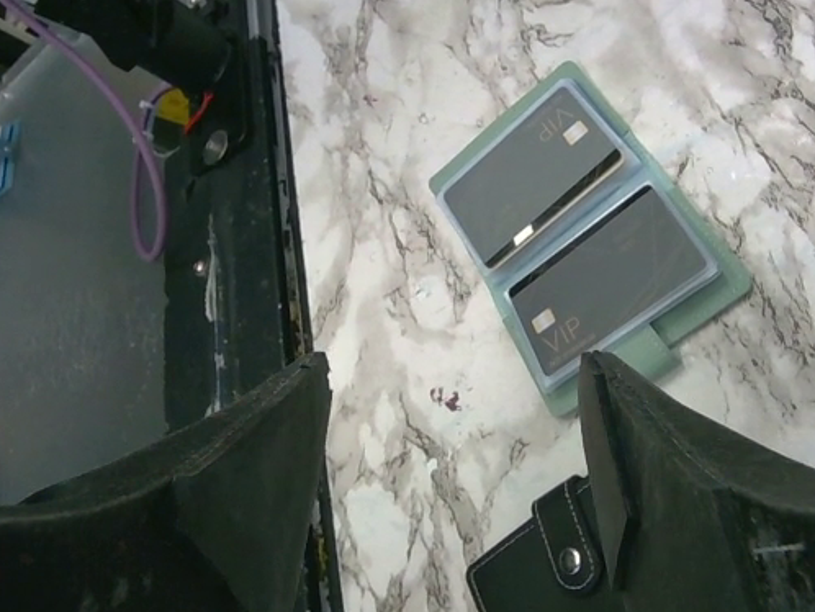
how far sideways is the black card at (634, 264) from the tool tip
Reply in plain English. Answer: Centering the tool tip on the black card at (634, 264) calls for a sideways translation of 7.3 centimeters to the right.
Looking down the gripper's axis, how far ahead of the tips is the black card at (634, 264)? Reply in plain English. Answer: To be level with the black card at (634, 264), the gripper must still advance 10.8 centimeters.
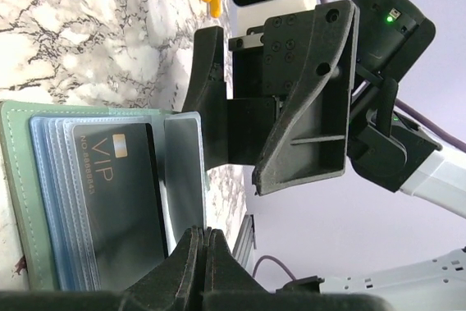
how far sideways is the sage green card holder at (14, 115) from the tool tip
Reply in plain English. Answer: Centering the tool tip on the sage green card holder calls for a sideways translation of 7.1 centimeters to the left.
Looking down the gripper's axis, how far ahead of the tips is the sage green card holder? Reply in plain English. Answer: To be level with the sage green card holder, the gripper must still advance 1.9 centimeters.
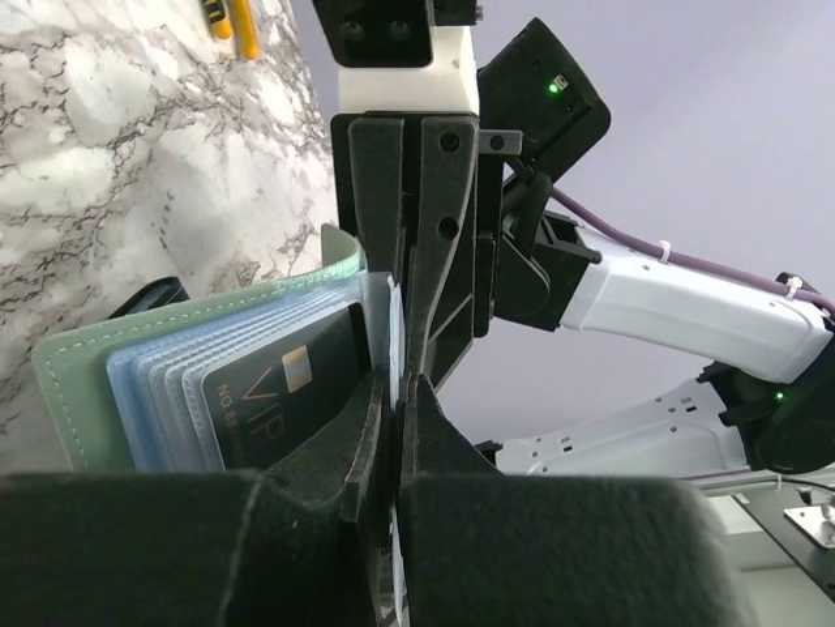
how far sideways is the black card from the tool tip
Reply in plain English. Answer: Centering the tool tip on the black card calls for a sideways translation of 3.1 centimeters to the left.
